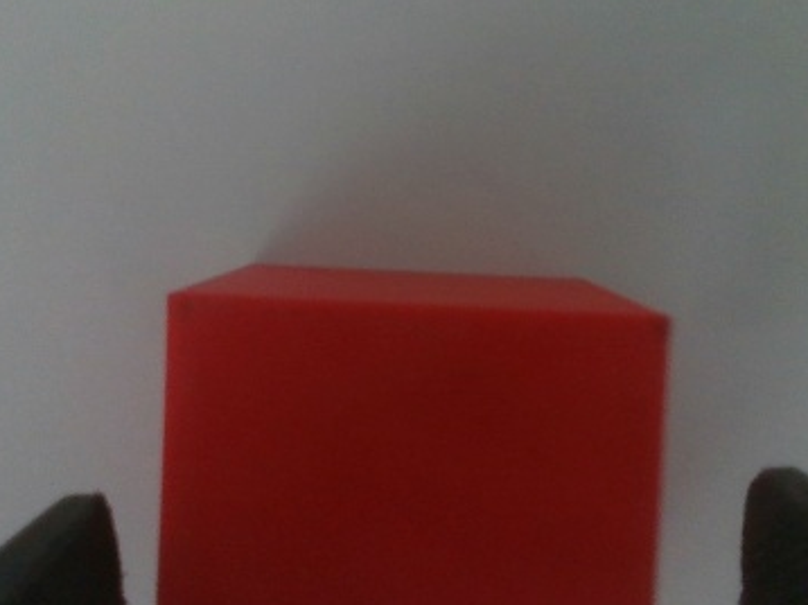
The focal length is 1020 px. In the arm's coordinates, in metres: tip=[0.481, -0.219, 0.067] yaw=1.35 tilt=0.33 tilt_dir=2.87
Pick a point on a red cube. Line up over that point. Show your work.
Red cube: pixel (411, 488)
Going straight down, the gripper lands at: (454, 546)
Error right in the image ≈ -0.004 m
Error up in the image ≈ 0.010 m
Image right, in the arm's axes = (cos(yaw), sin(yaw)) = (cos(1.35), sin(1.35)) = (0.219, 0.976)
Image up, in the arm's axes = (-sin(yaw), cos(yaw)) = (-0.976, 0.219)
Move = error right · image right + error up · image up = -0.004 · (0.219, 0.976) + 0.010 · (-0.976, 0.219) = (-0.011, -0.002) m
Target = tip + move = (0.481, -0.219) + (-0.011, -0.002) = (0.470, -0.221) m
Length of the move = √((-0.011)² + (-0.002)²) = 0.011 m
Lined up before moving (within 0.02 m)? 0.011 < 0.02, so yes
